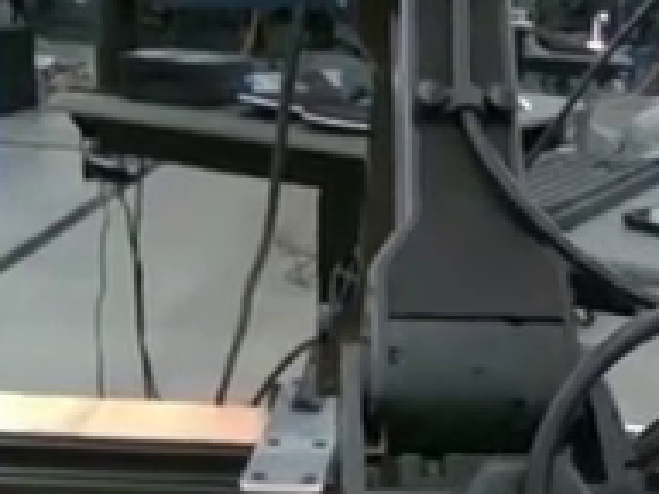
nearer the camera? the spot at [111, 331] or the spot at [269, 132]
The spot at [269, 132].
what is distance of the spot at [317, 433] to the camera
2.6 ft.
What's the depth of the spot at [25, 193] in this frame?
16.0 ft.
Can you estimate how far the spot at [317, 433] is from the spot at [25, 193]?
13.9 ft.
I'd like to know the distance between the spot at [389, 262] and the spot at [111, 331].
10.1 ft.
